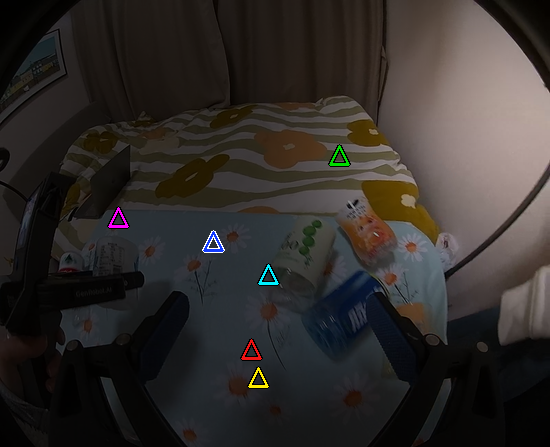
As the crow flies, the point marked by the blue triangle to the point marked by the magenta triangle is 27.1 centimetres.
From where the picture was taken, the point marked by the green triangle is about 74.7 centimetres away.
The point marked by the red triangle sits 22.9 centimetres from the camera.
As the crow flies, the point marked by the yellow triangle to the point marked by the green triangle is 76.1 centimetres.
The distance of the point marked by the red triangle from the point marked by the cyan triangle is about 9.6 centimetres.
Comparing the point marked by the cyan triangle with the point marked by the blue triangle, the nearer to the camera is the point marked by the cyan triangle.
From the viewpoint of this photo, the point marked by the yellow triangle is 20.7 centimetres away.
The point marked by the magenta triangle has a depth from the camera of 38.3 centimetres.
